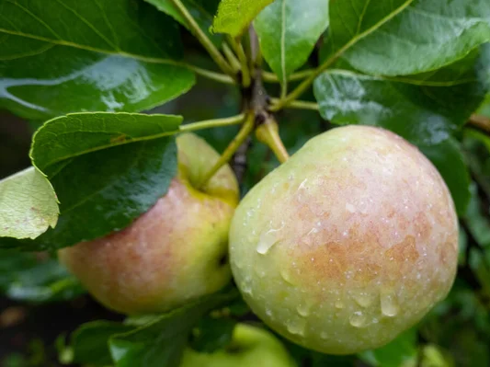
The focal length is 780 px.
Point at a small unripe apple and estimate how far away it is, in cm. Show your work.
Position in the image: (346, 242)
Edges: (256, 312), (436, 170)
Size in pixels = sqrt((436 - 256)**2 + (312 - 170)**2) = 229 px
True size ~ 6.2 cm
Depth = focal length * true size / size in pixels = 780 * 6.2 / 229 = 21.1 cm
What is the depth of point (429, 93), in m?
0.243
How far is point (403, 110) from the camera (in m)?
0.245
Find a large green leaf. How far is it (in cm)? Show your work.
Position in the image: (403, 101)
Edges: (316, 97), (482, 99)
Size in pixels = sqrt((482 - 316)**2 + (99 - 97)**2) = 166 px
True size ~ 5.1 cm
Depth = focal length * true size / size in pixels = 780 * 5.1 / 166 = 24.0 cm
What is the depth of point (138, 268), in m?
0.233
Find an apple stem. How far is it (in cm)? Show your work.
Position in the image: (272, 139)
Edges: (263, 122), (285, 161)
Size in pixels = sqrt((285 - 263)**2 + (161 - 122)**2) = 45 px
True size ~ 1.4 cm
Depth = focal length * true size / size in pixels = 780 * 1.4 / 45 = 24.3 cm
